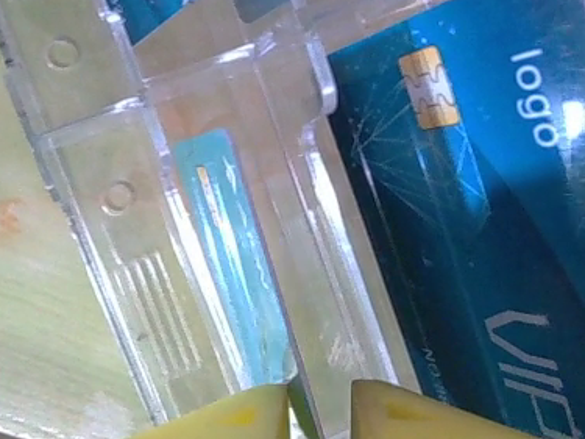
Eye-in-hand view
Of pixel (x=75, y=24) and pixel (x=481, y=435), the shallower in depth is pixel (x=481, y=435).
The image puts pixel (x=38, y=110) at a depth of 0.14 metres.
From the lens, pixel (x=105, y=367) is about 0.16 metres away.
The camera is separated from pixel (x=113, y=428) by 0.16 metres.
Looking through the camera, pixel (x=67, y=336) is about 0.15 metres away.
